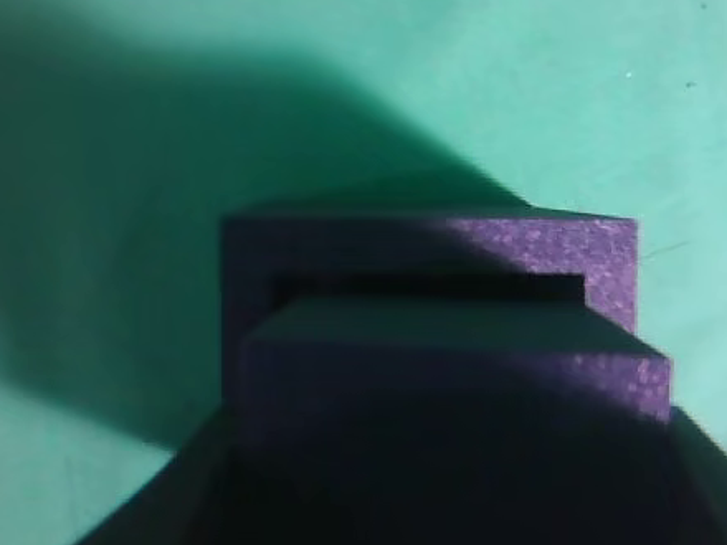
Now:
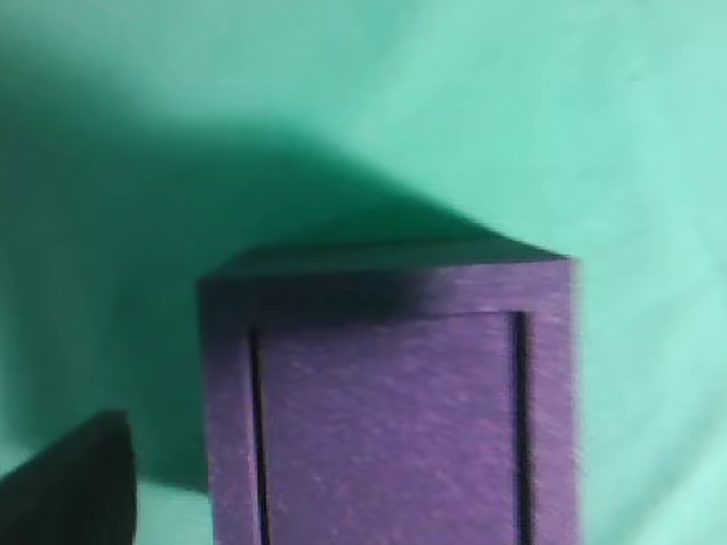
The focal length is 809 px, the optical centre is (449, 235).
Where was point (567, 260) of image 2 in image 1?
[628, 221]
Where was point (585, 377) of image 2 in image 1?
hidden
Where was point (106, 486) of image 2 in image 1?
on the gripper
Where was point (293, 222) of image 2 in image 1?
[310, 174]
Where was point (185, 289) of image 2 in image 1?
[187, 236]
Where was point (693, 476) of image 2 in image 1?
hidden
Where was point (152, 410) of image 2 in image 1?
[140, 364]
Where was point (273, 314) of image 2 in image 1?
[306, 255]
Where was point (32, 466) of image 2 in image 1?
on the gripper
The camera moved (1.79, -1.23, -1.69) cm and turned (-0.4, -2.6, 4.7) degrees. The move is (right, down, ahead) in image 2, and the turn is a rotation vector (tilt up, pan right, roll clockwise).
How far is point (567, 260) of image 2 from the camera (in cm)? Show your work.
Match in image 1: (628, 221)
Lens distortion: small
With the camera's turn undone = (628, 221) rotated by (0.4, 2.6, -4.7) degrees = (665, 199)
Parallax in x = 665 − 567 = 98 px
Pixels from centre = 665 − 449 = 216 px
Depth = (focal length × move right − pixels from centre × move ahead) ÷ parallax = (809 × 1.79 − 216 × (-1.69)) ÷ 98 = (1448.11 − (-365.04)) ÷ 98 = 1813.15 ÷ 98 = 18.5 cm
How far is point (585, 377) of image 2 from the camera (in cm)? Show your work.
Match in image 1: hidden, so can't triangulate
Depth ≈ 27.1 cm
